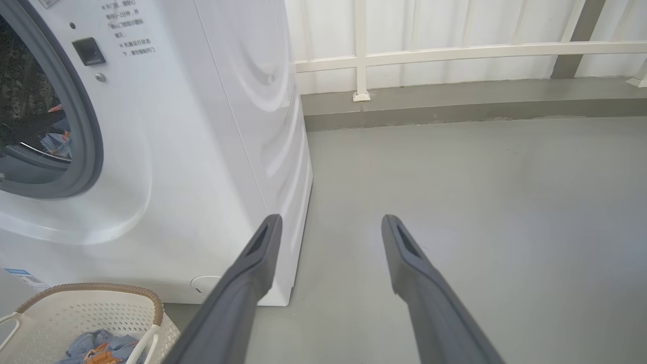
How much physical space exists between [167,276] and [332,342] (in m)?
0.30

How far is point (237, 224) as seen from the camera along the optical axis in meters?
0.32

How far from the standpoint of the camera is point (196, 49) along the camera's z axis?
0.22 meters

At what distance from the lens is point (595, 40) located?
0.85 m

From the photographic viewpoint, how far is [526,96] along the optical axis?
0.90 metres

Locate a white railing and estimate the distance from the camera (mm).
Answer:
(457, 52), 905 mm

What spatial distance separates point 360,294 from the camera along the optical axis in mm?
480

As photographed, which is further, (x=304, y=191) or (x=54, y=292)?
(x=304, y=191)

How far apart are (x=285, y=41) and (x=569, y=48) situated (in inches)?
40.84

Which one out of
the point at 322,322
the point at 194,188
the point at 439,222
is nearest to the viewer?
the point at 194,188

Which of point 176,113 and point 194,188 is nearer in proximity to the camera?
point 176,113

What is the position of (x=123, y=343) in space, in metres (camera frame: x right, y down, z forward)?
(-0.335, 0.271, 0.408)

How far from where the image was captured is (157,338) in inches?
13.50

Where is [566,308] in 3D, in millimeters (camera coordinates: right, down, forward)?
(412, 215, 409)

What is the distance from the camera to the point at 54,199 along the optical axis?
34.8 centimetres

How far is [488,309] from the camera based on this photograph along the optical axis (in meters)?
0.43

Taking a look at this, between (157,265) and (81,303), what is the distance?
0.18 metres

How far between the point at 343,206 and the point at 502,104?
70.4cm
